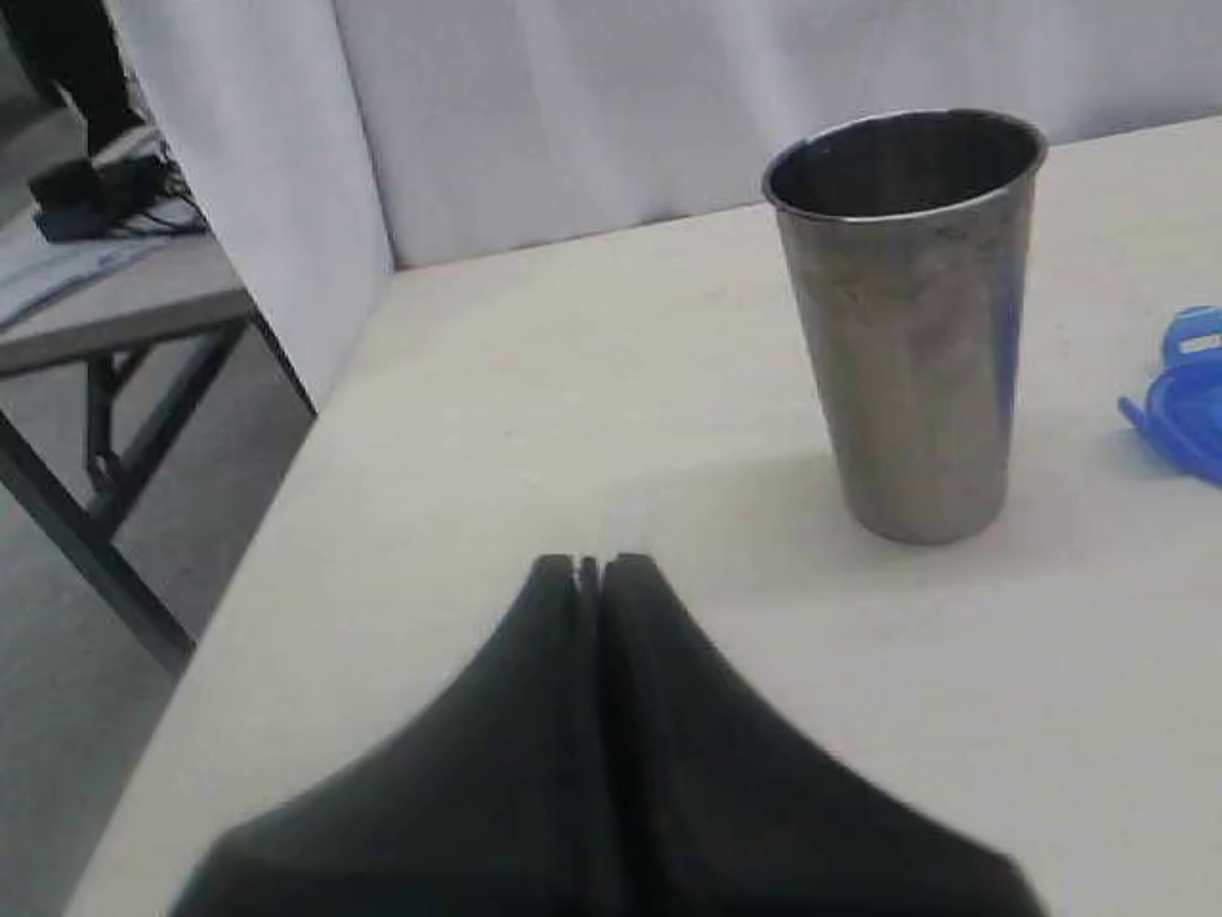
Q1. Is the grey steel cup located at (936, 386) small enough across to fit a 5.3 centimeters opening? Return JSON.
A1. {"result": false}

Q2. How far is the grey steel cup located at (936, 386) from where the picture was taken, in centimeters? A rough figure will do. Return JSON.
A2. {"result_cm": 32}

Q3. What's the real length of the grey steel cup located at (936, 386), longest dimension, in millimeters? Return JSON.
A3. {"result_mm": 153}

